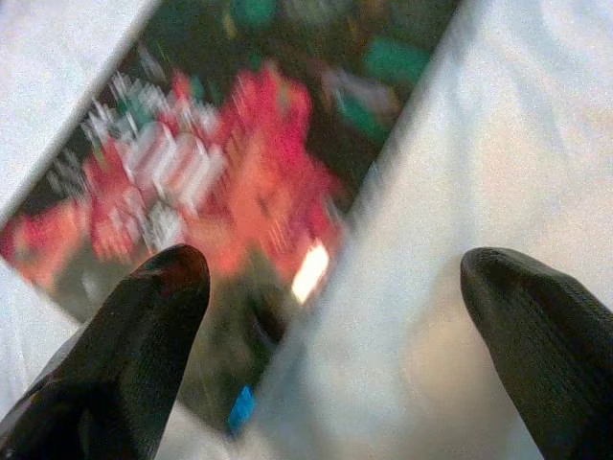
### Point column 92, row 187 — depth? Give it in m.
0.155

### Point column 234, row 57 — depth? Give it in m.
0.154

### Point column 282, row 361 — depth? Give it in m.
0.106

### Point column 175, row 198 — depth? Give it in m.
0.137

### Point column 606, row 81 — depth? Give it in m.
0.107

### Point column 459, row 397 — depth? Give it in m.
0.093

